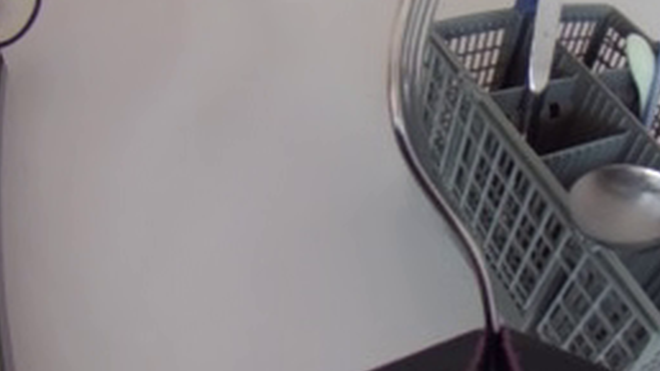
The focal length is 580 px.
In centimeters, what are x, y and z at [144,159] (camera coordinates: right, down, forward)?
(-13.8, -1.8, 41.5)

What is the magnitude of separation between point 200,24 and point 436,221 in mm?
301

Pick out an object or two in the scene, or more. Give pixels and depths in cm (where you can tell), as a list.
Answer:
- basket (576, 244): 23.6 cm
- fork (400, 85)

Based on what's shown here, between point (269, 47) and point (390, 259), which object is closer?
point (390, 259)

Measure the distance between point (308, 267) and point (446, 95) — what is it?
5.22 inches

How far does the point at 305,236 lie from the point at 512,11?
0.193m

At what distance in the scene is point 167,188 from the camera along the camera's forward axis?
0.398m

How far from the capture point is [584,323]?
0.243 m

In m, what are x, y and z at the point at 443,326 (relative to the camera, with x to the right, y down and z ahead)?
(0.065, 0.083, 0.331)

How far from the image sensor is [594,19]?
357mm

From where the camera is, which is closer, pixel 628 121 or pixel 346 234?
pixel 628 121

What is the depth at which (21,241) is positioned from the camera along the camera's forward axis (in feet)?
1.197

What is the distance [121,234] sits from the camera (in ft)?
1.221

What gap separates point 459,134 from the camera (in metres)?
0.319

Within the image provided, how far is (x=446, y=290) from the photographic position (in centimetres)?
34.7

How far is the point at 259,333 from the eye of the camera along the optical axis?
32.7 cm

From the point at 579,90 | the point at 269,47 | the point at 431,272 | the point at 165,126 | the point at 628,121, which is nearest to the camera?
the point at 628,121
